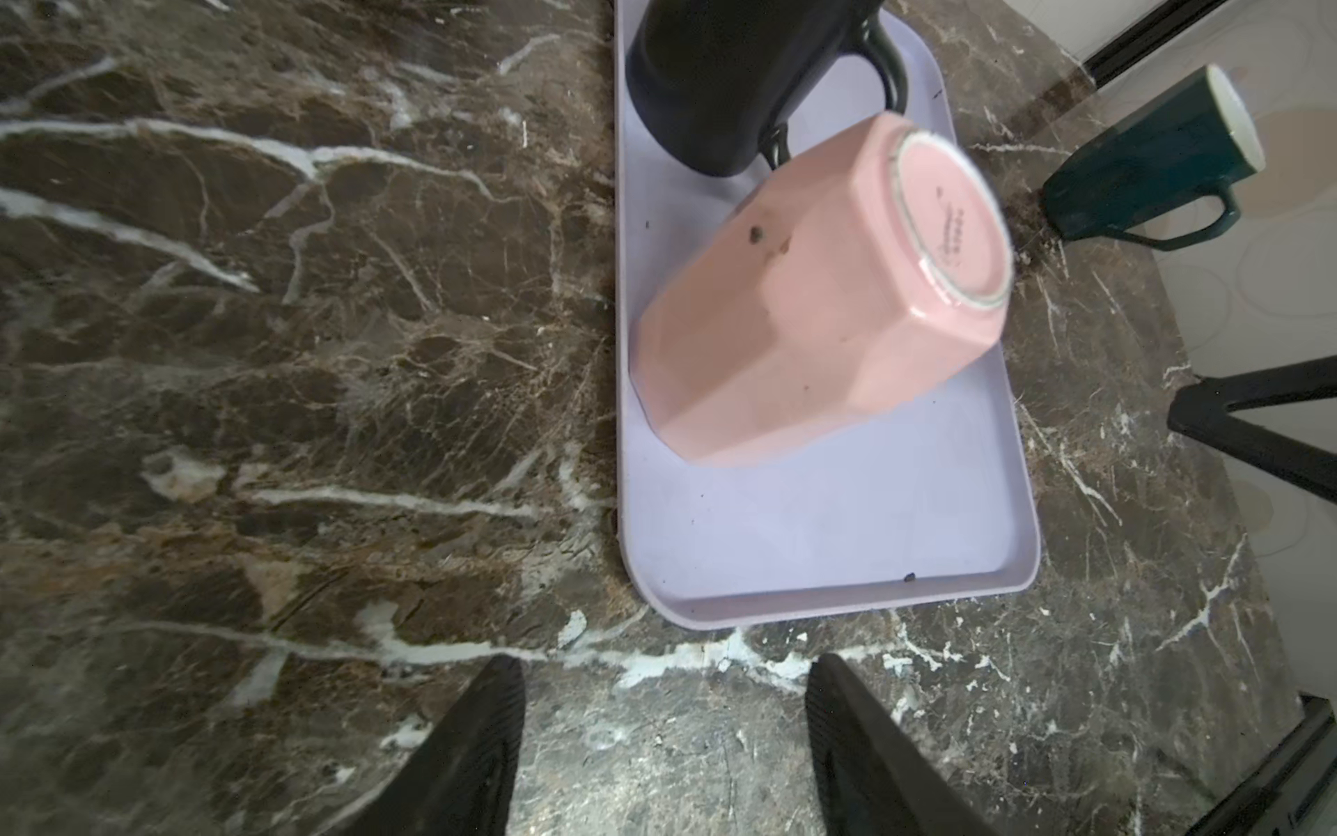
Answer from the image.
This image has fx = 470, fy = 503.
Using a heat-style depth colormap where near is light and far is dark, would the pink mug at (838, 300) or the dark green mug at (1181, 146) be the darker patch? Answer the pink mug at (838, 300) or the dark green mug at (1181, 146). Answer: The dark green mug
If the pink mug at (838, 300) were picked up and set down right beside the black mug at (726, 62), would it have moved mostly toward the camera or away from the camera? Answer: Away from the camera
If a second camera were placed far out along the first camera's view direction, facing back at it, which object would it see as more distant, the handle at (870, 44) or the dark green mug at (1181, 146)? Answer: The handle
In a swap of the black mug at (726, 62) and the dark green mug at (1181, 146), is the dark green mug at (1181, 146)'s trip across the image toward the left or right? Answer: Left
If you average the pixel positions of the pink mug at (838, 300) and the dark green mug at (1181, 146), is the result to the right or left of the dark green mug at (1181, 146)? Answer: Left
